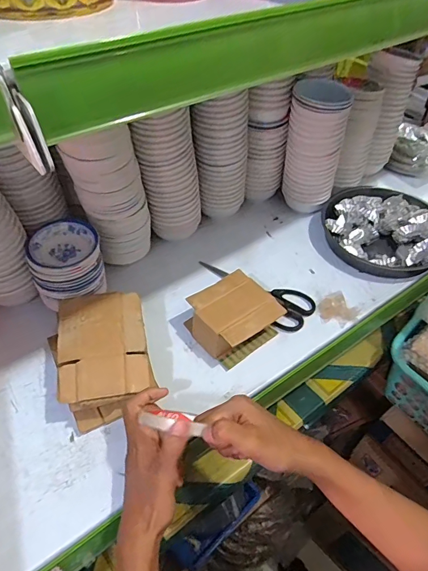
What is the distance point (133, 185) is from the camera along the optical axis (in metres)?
0.548

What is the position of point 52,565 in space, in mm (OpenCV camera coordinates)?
(-157, 272, 358)

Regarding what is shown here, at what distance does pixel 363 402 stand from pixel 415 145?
23.95 inches

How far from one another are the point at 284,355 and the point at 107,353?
0.230 metres

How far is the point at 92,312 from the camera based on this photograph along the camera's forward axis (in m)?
0.485

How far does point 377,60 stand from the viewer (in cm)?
70.8

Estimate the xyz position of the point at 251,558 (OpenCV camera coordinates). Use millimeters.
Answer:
(107, 785, 1040)

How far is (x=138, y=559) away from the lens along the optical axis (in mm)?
317

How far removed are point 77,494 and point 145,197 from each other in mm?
404

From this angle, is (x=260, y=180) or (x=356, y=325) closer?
(x=356, y=325)

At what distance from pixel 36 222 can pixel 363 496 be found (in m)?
0.510

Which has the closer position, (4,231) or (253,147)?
(4,231)

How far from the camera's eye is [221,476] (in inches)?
21.09

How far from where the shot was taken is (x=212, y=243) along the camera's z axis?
671mm

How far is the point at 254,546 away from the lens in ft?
3.347

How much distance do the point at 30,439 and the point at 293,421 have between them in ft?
1.225

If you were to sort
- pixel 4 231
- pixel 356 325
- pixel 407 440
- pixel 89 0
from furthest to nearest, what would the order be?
1. pixel 407 440
2. pixel 356 325
3. pixel 4 231
4. pixel 89 0

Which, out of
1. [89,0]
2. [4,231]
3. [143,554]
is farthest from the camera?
[4,231]

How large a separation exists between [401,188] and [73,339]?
70.9 cm

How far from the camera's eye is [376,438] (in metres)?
0.724

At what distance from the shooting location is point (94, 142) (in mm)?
493

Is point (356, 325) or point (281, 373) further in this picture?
point (356, 325)

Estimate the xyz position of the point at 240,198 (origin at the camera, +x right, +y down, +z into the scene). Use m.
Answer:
(0.049, -0.151, 0.714)
